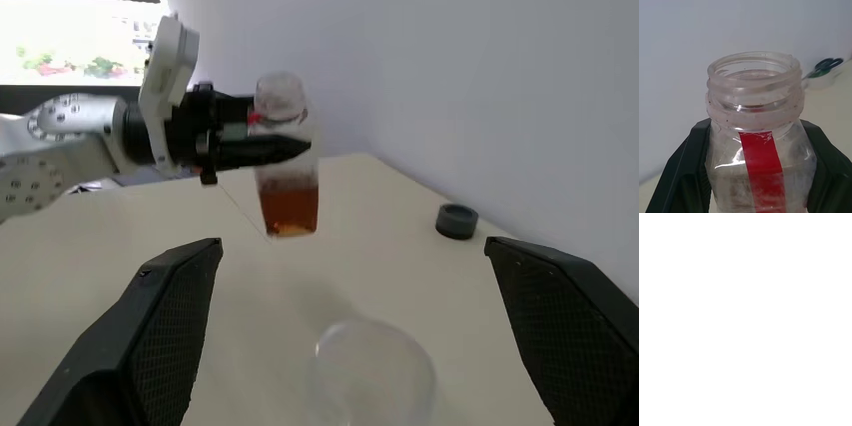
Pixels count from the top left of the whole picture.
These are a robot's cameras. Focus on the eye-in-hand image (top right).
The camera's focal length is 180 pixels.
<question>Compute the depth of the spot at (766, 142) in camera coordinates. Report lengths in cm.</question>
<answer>Roughly 7 centimeters.</answer>
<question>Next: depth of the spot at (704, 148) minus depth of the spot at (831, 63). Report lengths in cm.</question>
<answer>Roughly -55 centimeters.</answer>
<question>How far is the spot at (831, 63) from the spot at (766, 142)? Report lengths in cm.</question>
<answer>Roughly 64 centimeters.</answer>
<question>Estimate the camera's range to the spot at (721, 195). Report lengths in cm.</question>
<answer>Roughly 7 centimeters.</answer>
